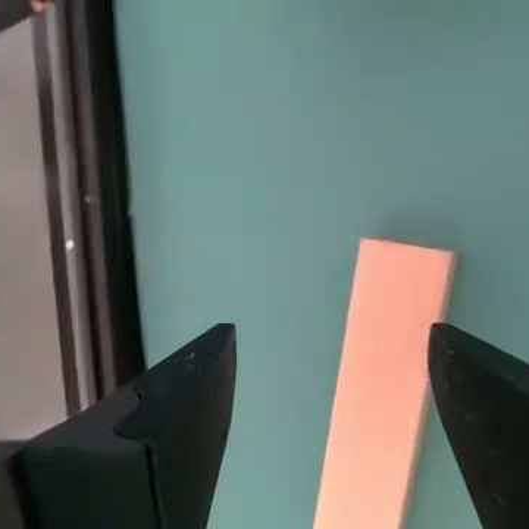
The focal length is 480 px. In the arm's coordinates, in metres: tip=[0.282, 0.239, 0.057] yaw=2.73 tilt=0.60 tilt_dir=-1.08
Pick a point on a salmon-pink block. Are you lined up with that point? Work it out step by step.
Salmon-pink block: at (385, 384)
Spot straight below the gripper: (393, 331)
Offset right in the image ~ -0.004 m
Offset up in the image ~ -0.017 m
Image right, in the arm's axes = (cos(yaw), sin(yaw)) = (cos(2.73), sin(2.73)) = (-0.916, 0.400)
Image up, in the arm's axes = (-sin(yaw), cos(yaw)) = (-0.400, -0.916)
Move = offset right * image right + offset up * image up = -0.004 * (-0.916, 0.400) + (-0.017) * (-0.400, -0.916) = (0.010, 0.014) m
Goal = tip + move = (0.282, 0.239) + (0.010, 0.014) = (0.292, 0.253) m
Distance to move = sqrt(0.010**2 + 0.014**2) = 0.017 m
Lined up (within 0.02 m)? 0.017 < 0.02, so yes
